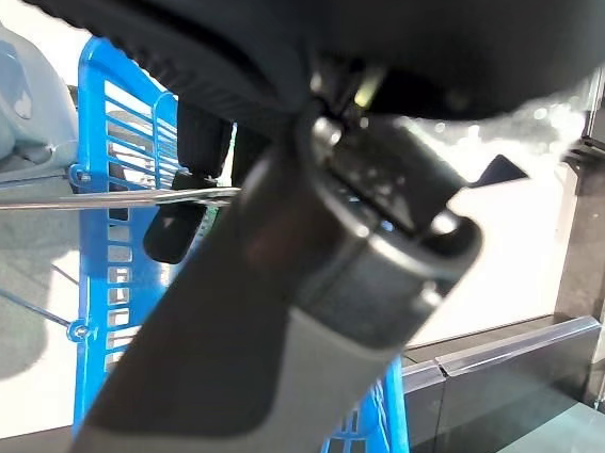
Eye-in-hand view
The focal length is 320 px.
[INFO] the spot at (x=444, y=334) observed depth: 34 inches.
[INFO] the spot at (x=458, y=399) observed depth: 27 inches.
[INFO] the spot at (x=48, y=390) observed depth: 18 inches.
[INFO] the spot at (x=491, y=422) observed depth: 30 inches.
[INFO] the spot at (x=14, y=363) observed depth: 17 inches.
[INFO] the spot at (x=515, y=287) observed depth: 39 inches.
